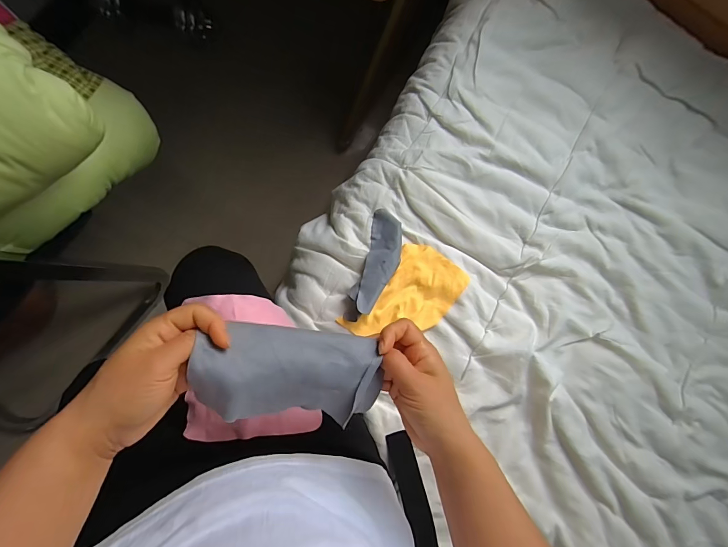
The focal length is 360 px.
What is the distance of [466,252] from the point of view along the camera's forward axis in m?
0.528

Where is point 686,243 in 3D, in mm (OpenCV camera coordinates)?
(507, -47, 560)

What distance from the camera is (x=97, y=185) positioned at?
0.477 metres

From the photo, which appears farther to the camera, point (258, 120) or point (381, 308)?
point (258, 120)

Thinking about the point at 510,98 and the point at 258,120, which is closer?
the point at 510,98

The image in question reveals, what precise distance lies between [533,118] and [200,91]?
2.999 ft

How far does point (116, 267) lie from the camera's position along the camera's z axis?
2.400ft

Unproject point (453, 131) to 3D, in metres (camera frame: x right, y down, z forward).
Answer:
(0.134, -0.214, 0.534)

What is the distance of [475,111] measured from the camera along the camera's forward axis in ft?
1.762

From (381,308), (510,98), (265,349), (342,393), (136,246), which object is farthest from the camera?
(136,246)

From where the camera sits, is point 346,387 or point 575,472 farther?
point 575,472

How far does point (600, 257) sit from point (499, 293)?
0.169 m

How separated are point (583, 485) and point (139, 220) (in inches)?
46.34

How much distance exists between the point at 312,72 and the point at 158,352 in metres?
0.918

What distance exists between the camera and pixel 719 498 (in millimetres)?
551

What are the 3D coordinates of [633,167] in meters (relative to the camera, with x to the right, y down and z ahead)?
(0.424, -0.166, 0.559)

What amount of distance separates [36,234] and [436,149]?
0.533 metres

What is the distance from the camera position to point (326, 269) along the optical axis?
510 millimetres

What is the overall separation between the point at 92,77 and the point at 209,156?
21.39 inches

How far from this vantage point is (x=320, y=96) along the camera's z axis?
3.154 feet

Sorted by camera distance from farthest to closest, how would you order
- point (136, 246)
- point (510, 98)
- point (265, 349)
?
1. point (136, 246)
2. point (510, 98)
3. point (265, 349)

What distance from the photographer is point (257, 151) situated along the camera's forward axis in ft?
3.389

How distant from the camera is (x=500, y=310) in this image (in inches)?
20.59
